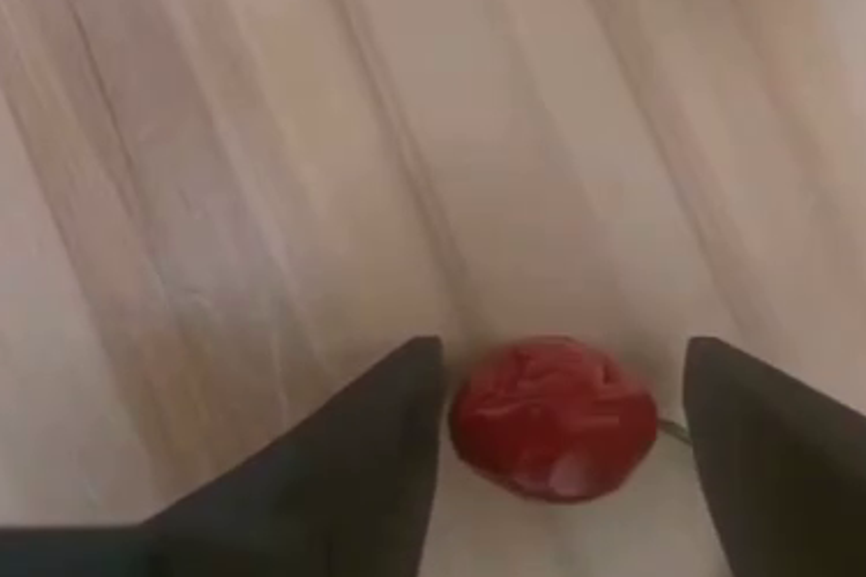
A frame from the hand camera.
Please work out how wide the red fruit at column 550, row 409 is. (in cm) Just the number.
2.3
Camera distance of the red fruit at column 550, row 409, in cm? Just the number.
9.3
